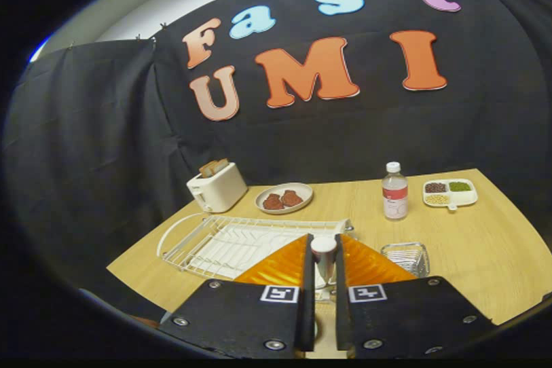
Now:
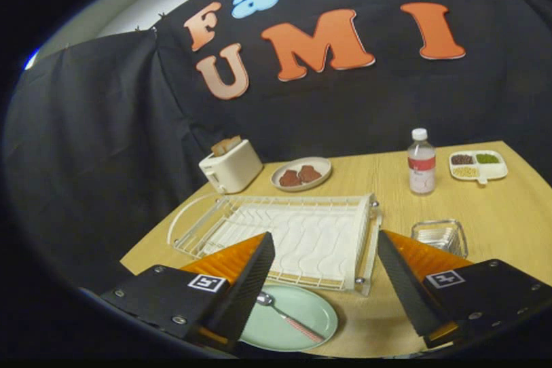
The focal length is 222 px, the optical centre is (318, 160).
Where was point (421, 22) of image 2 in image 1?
[408, 51]
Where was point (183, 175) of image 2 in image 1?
[168, 191]
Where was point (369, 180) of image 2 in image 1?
[347, 206]
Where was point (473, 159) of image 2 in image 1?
[446, 187]
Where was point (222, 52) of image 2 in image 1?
[216, 73]
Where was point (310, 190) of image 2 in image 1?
[292, 213]
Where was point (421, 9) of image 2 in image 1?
[410, 38]
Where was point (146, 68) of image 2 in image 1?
[141, 81]
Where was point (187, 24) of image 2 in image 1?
[185, 39]
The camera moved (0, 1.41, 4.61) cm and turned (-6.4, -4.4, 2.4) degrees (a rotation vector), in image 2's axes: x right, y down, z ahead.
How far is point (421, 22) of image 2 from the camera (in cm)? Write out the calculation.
Same point in image 1: (408, 51)
Lens distortion: too large to triangulate
Estimated depth ~ 53.5 cm
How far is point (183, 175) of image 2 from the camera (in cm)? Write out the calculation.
Same point in image 1: (168, 191)
Lens distortion: too large to triangulate
Estimated depth ~ 108.8 cm
